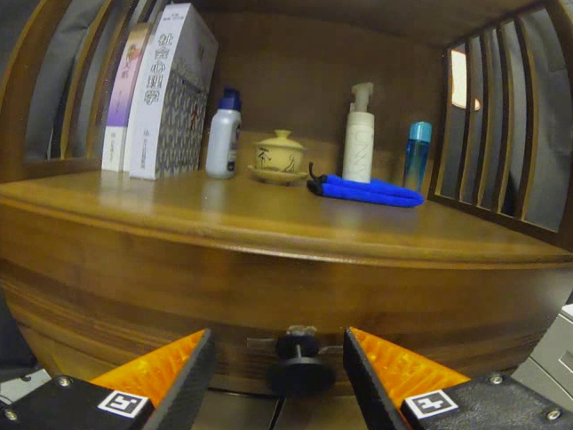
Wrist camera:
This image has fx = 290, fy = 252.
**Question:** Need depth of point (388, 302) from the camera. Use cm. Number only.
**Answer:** 16.5

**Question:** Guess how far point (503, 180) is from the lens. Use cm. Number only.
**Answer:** 30.0

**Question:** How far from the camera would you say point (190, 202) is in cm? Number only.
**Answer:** 21.6

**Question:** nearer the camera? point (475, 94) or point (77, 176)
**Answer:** point (77, 176)

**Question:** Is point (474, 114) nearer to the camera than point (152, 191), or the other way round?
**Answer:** point (152, 191)

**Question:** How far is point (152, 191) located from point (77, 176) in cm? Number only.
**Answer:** 11.6

